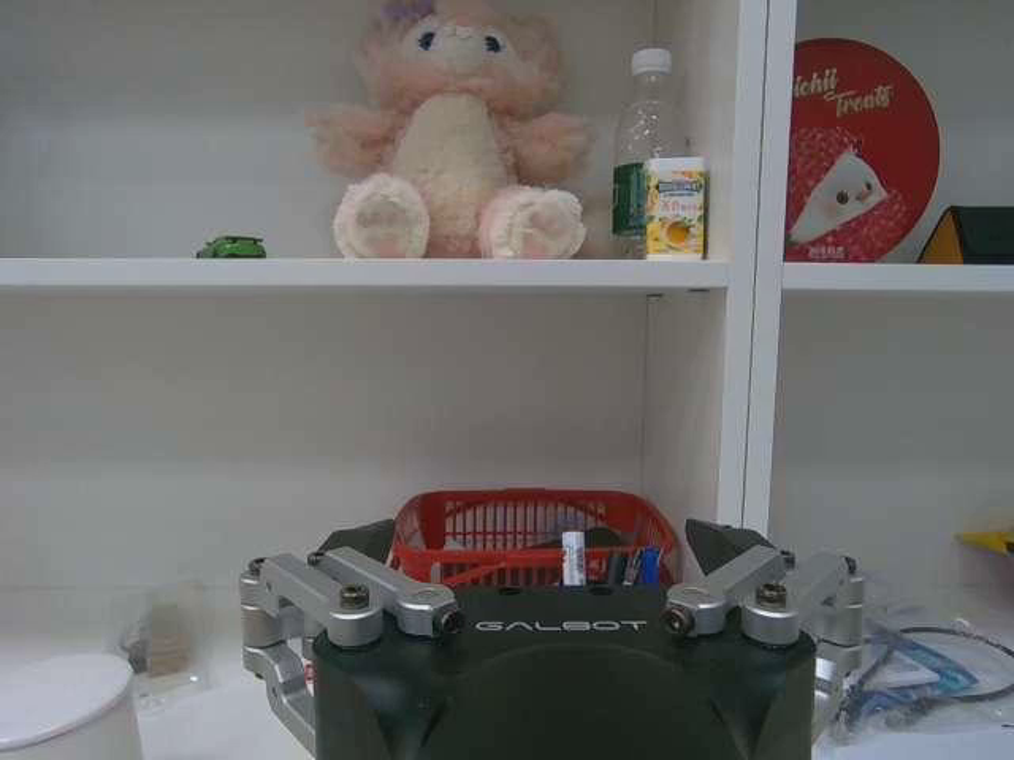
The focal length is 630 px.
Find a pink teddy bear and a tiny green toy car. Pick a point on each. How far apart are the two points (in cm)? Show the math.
Pink teddy bear: pixel (460, 149), depth ~ 53.0 cm
Tiny green toy car: pixel (230, 246), depth ~ 48.8 cm
Offset across the image ~ 19.9 cm
Depth offset = 53.0 - 48.8 = 4.2 cm
Distance = sqrt(offset across the image**2 + depth offset**2) = sqrt(19.9**2 + 4.2**2) = 20.3 cm
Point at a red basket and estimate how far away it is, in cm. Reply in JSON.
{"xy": [455, 537], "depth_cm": 68.2}
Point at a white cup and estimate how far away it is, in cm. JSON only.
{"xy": [65, 705], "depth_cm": 34.3}
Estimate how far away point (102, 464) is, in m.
0.685
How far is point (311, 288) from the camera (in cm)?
44.5
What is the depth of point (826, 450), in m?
0.698
